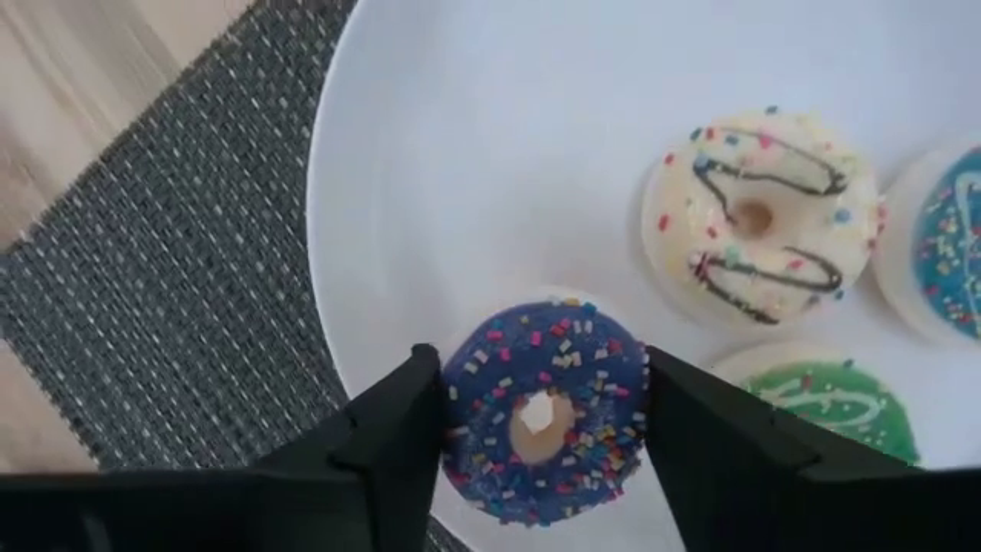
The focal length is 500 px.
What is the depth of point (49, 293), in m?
0.156
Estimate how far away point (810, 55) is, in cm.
11.7
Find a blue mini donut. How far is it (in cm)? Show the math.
Pixel: (554, 347)
Endpoints: (449, 412), (644, 412)
Size in the image = 644 - 449 = 195 px
Real size ≈ 3.6 cm
Depth = focal length * real size / size in the image = 500 * 3.6 / 195 = 9.2 cm
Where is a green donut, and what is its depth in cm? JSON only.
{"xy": [819, 390], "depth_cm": 10.7}
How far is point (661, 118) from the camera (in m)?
0.122
